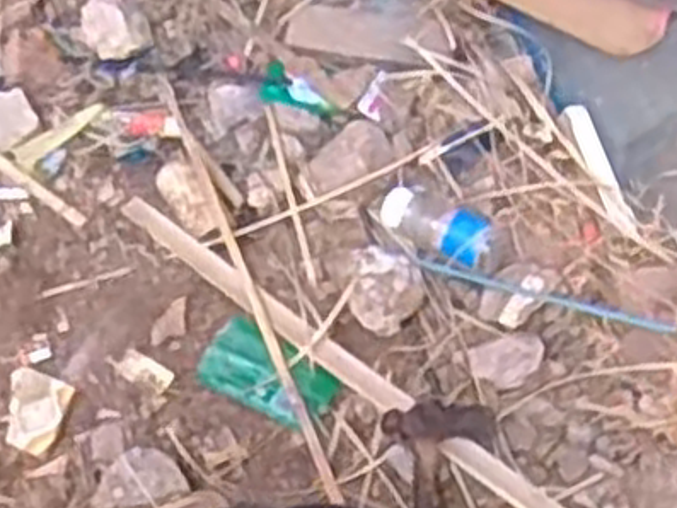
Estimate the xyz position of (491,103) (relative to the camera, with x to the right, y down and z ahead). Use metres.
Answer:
(0.126, -0.124, 0.944)

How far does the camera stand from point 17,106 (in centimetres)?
101.1

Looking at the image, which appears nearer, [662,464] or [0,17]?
[662,464]

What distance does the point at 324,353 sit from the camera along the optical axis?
874 millimetres

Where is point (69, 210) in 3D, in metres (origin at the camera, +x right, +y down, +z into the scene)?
(-0.217, -0.035, 0.955)

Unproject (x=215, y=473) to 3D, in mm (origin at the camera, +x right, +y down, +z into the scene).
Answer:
(-86, 155, 837)

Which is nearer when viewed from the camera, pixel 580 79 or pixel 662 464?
pixel 662 464

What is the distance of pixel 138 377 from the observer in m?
0.87

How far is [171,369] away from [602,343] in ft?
1.05

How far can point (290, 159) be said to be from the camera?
0.96 m

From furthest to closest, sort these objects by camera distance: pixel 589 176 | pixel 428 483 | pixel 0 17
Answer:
pixel 0 17 > pixel 589 176 > pixel 428 483

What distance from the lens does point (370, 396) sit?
0.85m

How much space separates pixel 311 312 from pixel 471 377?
13.1cm

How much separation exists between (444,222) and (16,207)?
352mm

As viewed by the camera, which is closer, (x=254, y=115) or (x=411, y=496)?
(x=411, y=496)

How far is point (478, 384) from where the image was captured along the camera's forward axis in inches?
33.73

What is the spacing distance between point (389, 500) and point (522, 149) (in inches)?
11.84

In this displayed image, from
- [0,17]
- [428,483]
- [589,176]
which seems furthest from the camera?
[0,17]

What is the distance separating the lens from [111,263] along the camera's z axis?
927mm

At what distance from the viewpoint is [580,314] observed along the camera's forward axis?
2.883 feet

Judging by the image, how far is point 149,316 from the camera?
892 mm

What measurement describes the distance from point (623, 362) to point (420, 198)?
204mm

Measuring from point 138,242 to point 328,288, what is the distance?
157mm
